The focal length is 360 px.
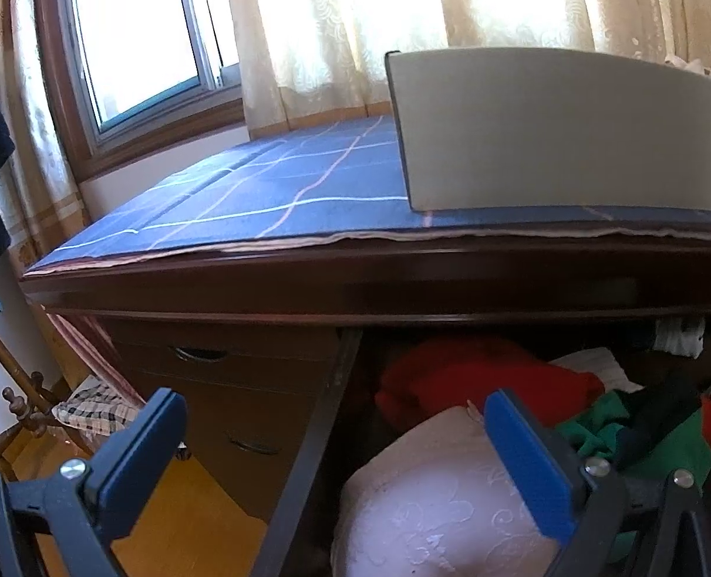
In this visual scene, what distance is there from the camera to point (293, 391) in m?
0.315

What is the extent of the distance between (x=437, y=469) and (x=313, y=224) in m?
0.138

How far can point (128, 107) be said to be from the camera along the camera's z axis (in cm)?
88.9

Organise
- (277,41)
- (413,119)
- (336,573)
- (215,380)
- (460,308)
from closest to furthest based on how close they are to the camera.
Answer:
1. (336,573)
2. (413,119)
3. (460,308)
4. (215,380)
5. (277,41)

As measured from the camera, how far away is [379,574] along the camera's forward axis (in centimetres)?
10.4

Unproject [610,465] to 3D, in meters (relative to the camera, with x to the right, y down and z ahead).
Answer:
(0.061, 0.042, 0.062)

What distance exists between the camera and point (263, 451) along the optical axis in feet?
1.335

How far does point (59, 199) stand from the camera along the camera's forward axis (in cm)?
87.4

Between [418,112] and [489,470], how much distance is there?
0.169 metres

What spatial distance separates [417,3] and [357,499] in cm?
72.2

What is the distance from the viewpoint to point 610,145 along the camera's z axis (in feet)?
0.475

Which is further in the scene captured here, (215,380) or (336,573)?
(215,380)

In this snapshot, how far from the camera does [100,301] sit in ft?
0.850

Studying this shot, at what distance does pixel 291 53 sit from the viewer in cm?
60.6

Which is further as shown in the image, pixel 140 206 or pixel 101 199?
pixel 101 199

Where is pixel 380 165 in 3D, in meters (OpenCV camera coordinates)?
(0.022, -0.103, 0.288)

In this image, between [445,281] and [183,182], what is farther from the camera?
[183,182]

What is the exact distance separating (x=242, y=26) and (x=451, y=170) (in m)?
0.679

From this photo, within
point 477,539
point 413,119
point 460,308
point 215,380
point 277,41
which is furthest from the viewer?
point 277,41

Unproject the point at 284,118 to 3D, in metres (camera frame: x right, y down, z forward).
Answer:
(-0.149, -0.367, 0.703)

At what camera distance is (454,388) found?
0.194 metres

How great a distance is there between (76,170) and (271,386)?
47.40 inches

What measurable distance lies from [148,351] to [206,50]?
2.593ft
